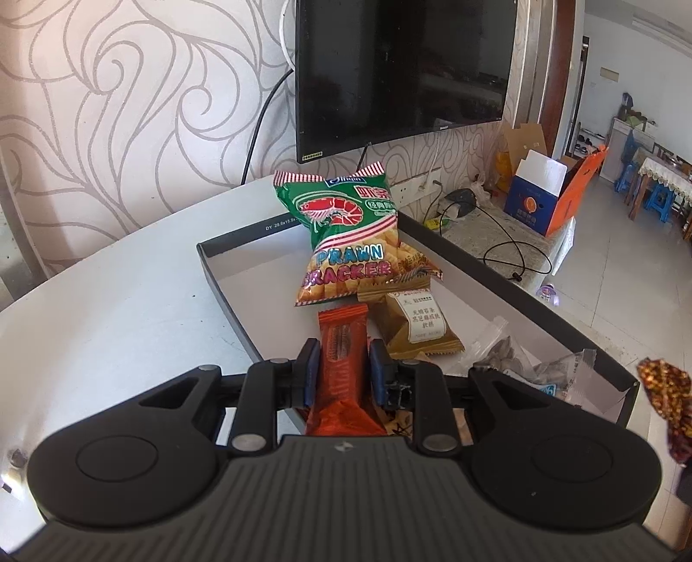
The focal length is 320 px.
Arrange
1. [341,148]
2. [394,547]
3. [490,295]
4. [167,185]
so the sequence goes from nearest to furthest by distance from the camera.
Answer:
[394,547]
[490,295]
[167,185]
[341,148]

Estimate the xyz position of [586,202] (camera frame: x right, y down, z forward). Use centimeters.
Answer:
(260.6, -74.8, 272.4)

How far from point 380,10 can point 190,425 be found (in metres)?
0.633

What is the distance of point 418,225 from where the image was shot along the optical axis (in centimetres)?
27.6

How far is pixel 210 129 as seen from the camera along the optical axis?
0.447 metres

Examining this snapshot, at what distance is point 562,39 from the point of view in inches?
66.29

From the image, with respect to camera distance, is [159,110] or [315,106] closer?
[159,110]

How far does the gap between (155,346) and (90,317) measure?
8.9 centimetres

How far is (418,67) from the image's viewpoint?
582 mm

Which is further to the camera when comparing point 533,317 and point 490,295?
point 490,295

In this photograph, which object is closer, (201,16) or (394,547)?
(394,547)

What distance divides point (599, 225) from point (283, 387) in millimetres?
3303

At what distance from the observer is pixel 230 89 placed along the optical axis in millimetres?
433

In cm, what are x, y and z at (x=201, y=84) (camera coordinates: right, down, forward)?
(-21.7, -28.2, 39.4)

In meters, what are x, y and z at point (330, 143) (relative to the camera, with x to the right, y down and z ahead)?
(-0.026, -0.224, 0.535)

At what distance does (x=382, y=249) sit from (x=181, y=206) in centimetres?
40.0

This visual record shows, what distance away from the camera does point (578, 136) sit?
3.666 metres

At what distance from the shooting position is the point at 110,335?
21.1 cm

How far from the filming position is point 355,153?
70.7 centimetres

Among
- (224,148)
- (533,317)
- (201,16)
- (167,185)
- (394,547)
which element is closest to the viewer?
(394,547)

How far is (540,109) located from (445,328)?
6.165ft

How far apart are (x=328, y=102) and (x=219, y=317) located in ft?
1.335

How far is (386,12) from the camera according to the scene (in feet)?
1.464
